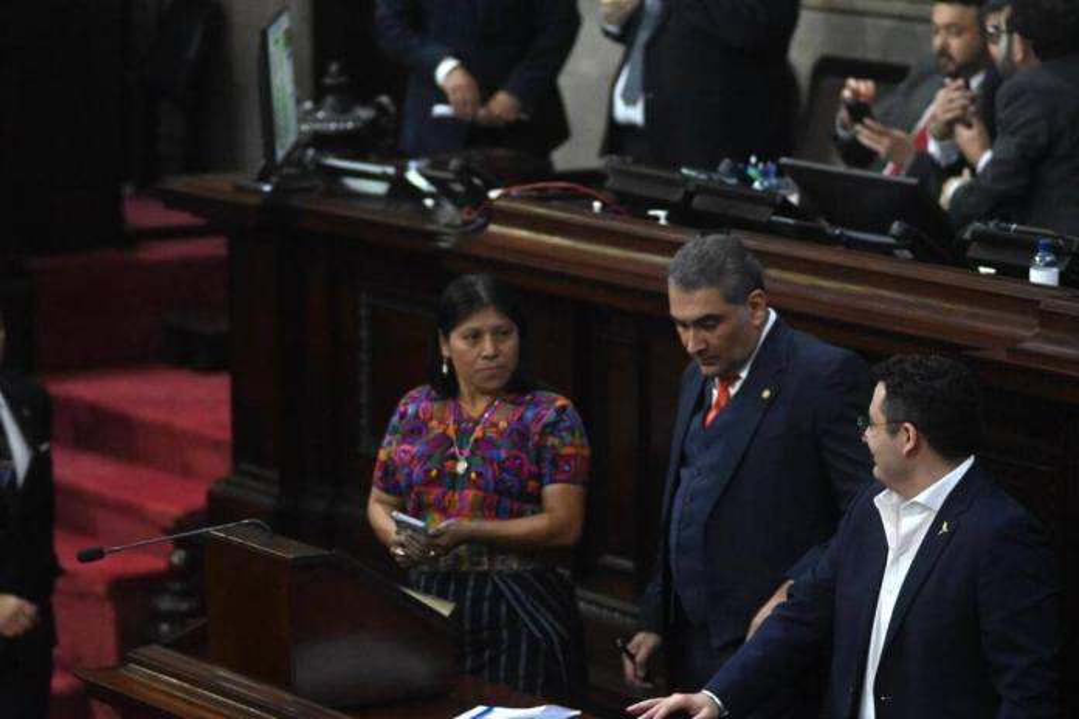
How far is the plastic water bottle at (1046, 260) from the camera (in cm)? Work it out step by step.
Edges: (1044, 238), (1044, 286)
True span parallel to the image plane ≈ 9.3 cm
Span in pixels = 286 − 238 = 48 px
Focal length ≈ 4930 px
Distance = focal length × true span ÷ span in pixels = 4930 × 9.3 ÷ 48 = 955.2 cm
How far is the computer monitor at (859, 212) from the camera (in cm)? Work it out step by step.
Edges: (780, 167), (955, 233)
True span parallel to the image plane ≈ 40.7 cm
Span in pixels = √((955 − 780)² + (233 − 167)²) = 187 px
Distance = focal length × true span ÷ span in pixels = 4930 × 40.7 ÷ 187 = 1073.0 cm
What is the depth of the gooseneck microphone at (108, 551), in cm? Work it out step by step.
Edges: (75, 557), (265, 523)
True span parallel to the image plane ≈ 34.3 cm
Span in pixels = √((265 − 75)² + (557 − 523)²) = 193 px
Distance = focal length × true span ÷ span in pixels = 4930 × 34.3 ÷ 193 = 876.2 cm
